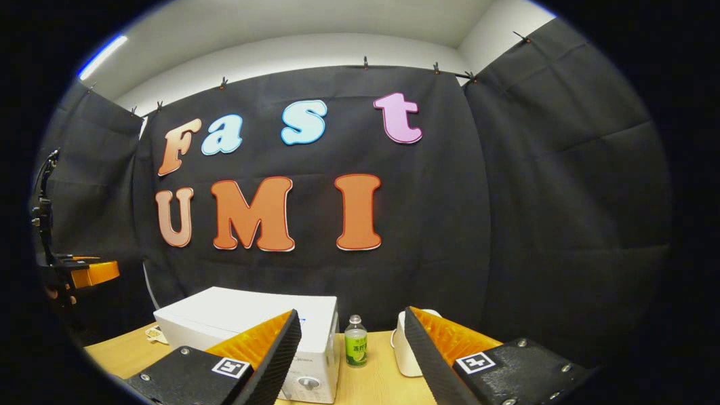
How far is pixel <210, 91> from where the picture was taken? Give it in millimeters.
845 millimeters.
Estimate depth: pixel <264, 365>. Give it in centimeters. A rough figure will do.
7 centimeters.
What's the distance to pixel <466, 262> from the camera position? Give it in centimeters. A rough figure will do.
78 centimeters.
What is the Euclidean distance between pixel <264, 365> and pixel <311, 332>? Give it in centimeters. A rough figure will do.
33 centimeters.
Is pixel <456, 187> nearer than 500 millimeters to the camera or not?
No.
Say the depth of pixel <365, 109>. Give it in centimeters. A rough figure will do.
86 centimeters.
